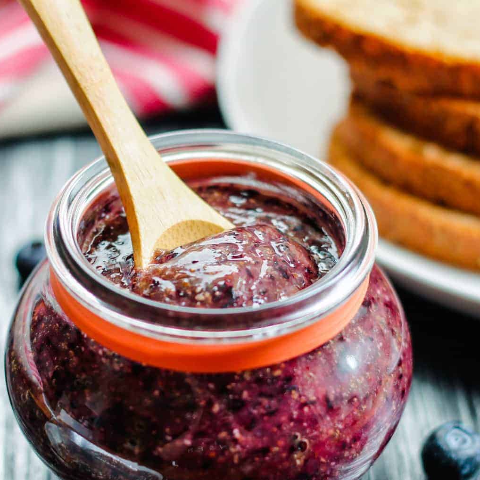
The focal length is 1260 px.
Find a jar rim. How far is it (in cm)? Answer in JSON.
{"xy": [214, 318], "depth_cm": 23.5}
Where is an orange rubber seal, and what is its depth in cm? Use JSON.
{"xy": [206, 351], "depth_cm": 23.8}
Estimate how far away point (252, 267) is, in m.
0.248
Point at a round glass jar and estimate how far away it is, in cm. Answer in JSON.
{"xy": [205, 363], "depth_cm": 23.9}
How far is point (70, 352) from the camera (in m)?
0.252
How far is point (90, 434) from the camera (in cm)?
24.8
